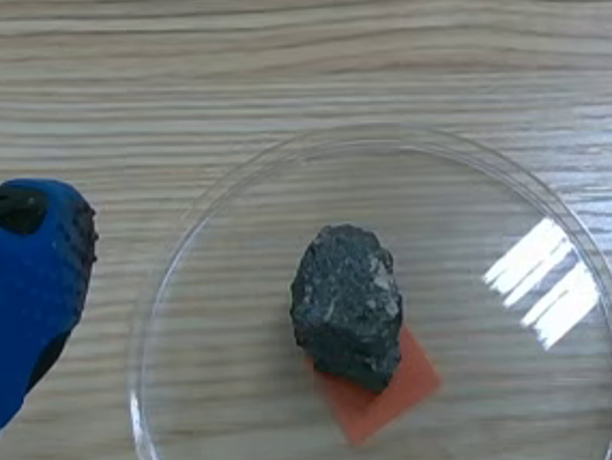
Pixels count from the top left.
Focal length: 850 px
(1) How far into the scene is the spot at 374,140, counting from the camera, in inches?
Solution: About 7.1 inches
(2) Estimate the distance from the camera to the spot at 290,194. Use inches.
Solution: About 7.0 inches
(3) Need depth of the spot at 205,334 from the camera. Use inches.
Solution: About 6.7 inches
